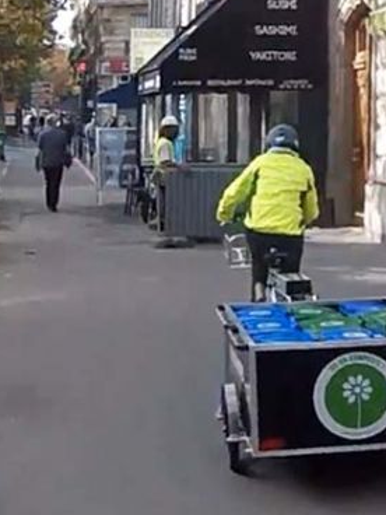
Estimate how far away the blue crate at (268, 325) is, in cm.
691.4
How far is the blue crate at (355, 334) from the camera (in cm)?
657.8
